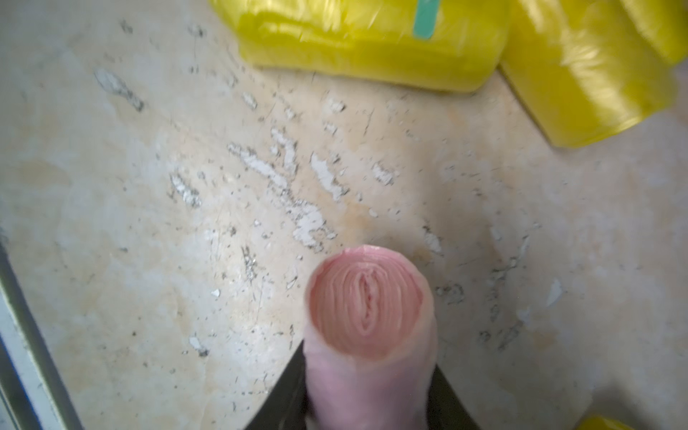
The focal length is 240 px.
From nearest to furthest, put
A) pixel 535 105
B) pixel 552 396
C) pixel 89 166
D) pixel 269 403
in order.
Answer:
pixel 269 403 < pixel 89 166 < pixel 535 105 < pixel 552 396

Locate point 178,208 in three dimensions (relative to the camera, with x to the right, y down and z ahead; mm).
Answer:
(-100, -1, 135)

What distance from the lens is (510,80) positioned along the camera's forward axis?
0.528 feet

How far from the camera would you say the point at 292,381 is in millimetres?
68

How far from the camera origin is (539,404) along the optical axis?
0.573ft

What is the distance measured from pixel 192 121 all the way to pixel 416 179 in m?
0.138

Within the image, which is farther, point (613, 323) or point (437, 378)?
point (613, 323)

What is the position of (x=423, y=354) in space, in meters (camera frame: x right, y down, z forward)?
(0.019, 0.038, 0.066)

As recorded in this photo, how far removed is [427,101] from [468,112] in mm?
30

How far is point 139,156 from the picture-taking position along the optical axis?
0.132 metres

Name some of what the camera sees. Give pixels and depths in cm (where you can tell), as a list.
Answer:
- pink roll [366,300]
- yellow rolls [372,40]: 11.2 cm

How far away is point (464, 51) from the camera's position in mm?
118

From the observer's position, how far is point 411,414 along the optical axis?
0.067m

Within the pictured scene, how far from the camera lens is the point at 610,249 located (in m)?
0.184

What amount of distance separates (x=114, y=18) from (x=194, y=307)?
15.4cm

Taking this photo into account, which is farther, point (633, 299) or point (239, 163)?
point (633, 299)

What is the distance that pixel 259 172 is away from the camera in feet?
0.468

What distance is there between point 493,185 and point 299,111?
0.137m
